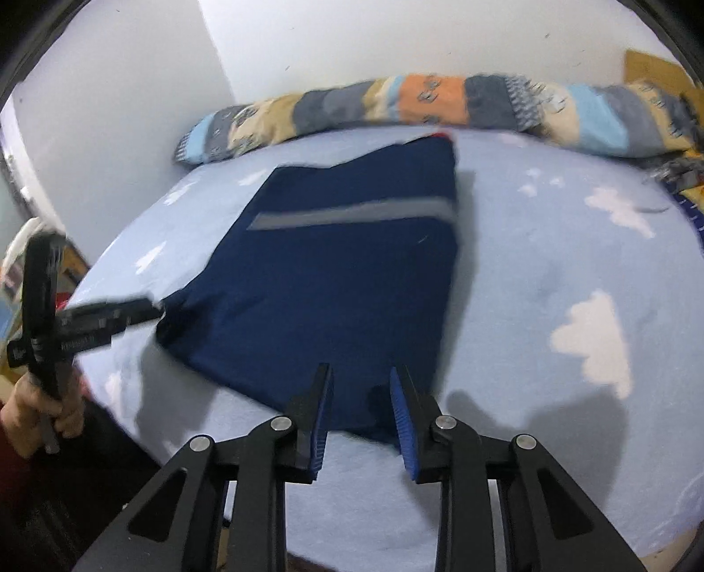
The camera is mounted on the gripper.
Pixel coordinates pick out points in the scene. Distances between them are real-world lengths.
Please determine how far apart the spot at 241,425 and the spot at 302,121 are. Tell me briefly.
Answer:
Roughly 75.5 cm.
Is the spot at 213,294 less than 12 cm away from where the picture was taken?
Answer:
No.
Please tell me the depth of the spot at 302,121 as seen from the camera. Tell me briefly.
Answer:
Looks like 66.5 cm.
